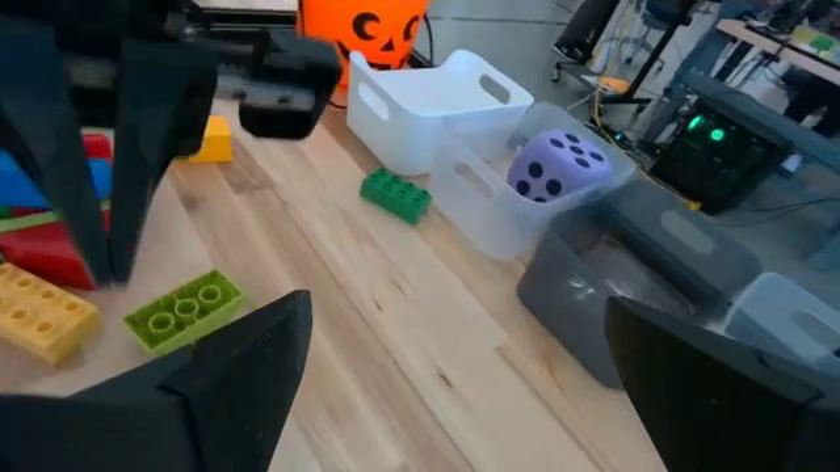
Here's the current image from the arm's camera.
### Picture-wise, is the green brick at <391, 192> up or down from the yellow brick at <47, 319>?
up

### which way should the yellow brick at <47, 319> move sideways to be horizontally centered in the image? one word please.
right

### Which way sideways should the purple die move so that it sits halfway across the photo horizontally?
left

### Picture-wise, does getting the yellow brick at <47, 319> to the purple die require moving it down or up?
up

### Can you tell me if the green brick at <391, 192> is right or left of the yellow brick at <47, 319> in this shot?
right

